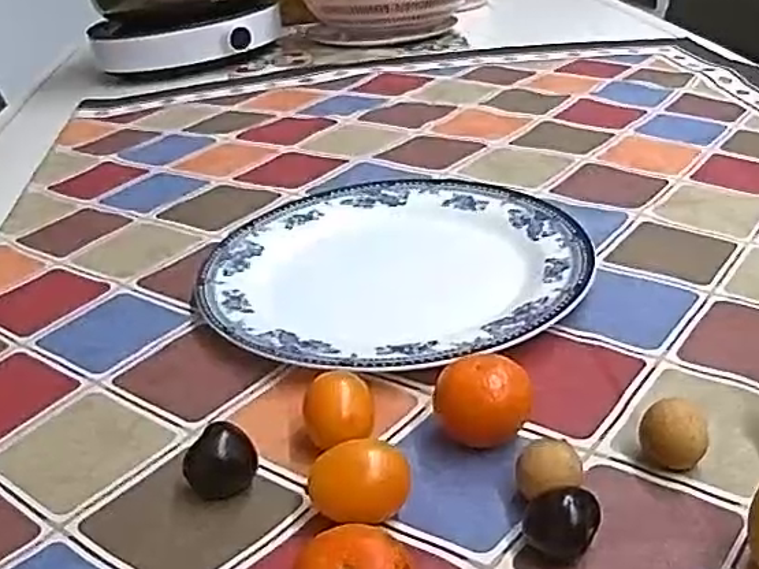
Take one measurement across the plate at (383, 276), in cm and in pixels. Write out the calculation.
Real size ≈ 21.4 cm
Edge pixels: (201, 274), (592, 274)
Apparent size = 592 - 201 = 391 px
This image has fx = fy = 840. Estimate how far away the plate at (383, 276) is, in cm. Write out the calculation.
Distance from the camera = focal length · real size / apparent size = 840 · 21.4 / 391 = 46.0 cm
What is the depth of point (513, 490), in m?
0.312
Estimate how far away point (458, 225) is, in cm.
50.6
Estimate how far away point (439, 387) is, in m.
0.330
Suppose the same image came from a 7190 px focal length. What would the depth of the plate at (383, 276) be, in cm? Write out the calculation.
Distance from the camera = focal length · real size / apparent size = 7190 · 21.4 / 391 = 393.5 cm
